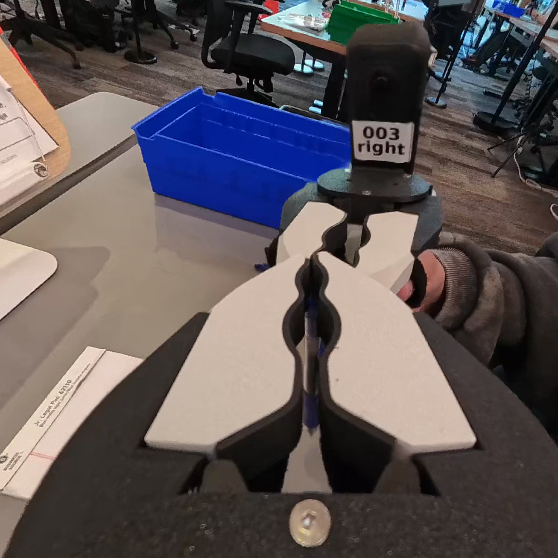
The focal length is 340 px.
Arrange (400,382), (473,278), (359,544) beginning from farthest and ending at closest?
(473,278)
(400,382)
(359,544)

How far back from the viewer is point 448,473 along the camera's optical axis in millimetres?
55

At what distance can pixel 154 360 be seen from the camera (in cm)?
8.4

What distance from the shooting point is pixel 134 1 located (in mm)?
3029

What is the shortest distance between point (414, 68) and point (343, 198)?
0.078m

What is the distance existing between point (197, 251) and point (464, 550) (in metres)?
0.468

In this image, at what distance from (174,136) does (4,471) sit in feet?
1.596

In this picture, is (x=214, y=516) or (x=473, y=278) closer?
(x=214, y=516)

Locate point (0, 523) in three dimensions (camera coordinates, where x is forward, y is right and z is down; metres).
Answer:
(0.264, -0.194, 0.174)

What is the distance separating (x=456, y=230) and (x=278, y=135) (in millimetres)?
1677

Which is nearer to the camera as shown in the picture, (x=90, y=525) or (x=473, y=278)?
(x=90, y=525)

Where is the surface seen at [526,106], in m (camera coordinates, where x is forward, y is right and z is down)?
(3.774, 2.937, -2.024)

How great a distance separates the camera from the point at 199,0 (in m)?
4.376

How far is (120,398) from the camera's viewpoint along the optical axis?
0.075 metres

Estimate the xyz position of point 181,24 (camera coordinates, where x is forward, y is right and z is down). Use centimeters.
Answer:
(352.9, -90.9, -247.5)

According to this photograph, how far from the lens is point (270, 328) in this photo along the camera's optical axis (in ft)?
0.297

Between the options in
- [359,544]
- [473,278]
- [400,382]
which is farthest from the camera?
[473,278]

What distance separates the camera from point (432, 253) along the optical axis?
0.913 ft

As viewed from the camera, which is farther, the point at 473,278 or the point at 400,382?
the point at 473,278

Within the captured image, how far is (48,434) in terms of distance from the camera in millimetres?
305

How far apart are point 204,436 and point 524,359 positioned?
41.4 cm

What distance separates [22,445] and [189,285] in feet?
0.698

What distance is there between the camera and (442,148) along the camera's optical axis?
109.55 inches
